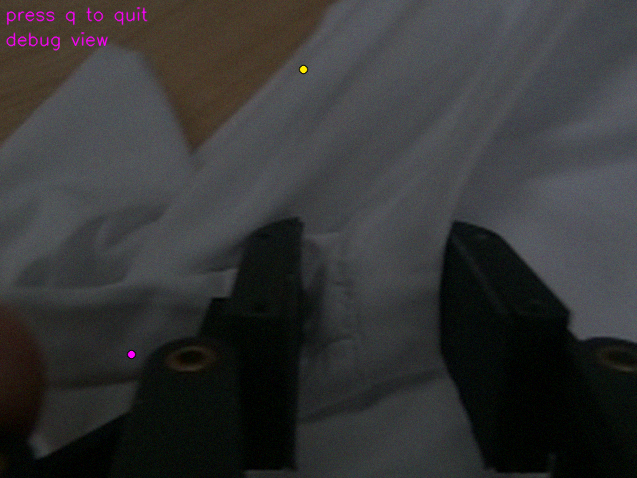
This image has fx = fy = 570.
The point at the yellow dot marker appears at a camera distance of 12.2 centimetres.
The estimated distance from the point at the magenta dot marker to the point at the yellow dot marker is 6.8 centimetres.
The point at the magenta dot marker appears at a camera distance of 9.5 centimetres.
